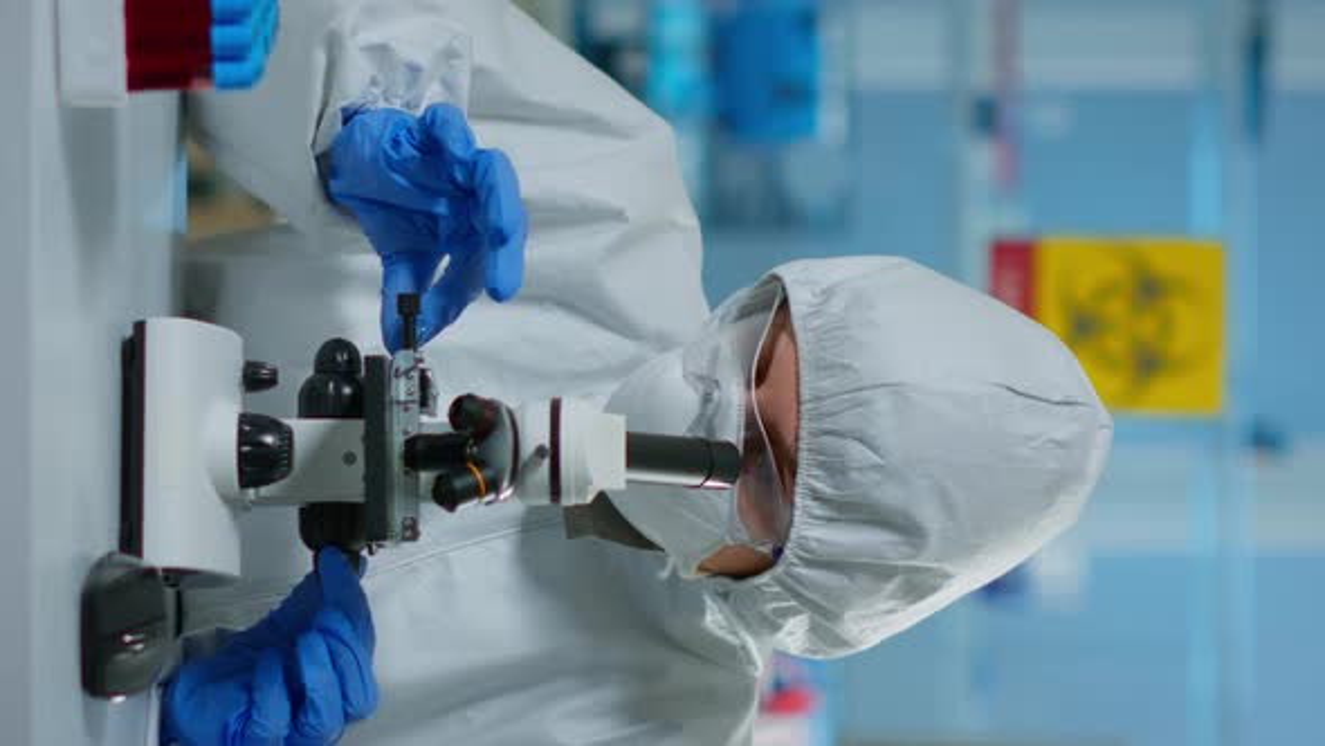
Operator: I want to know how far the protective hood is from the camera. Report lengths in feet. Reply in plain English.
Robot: Maybe 4.2 feet.
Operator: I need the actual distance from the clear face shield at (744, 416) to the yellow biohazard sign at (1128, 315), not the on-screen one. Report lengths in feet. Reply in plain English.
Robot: ~5.0 feet
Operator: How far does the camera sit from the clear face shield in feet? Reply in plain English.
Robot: Roughly 4.3 feet from the viewpoint.
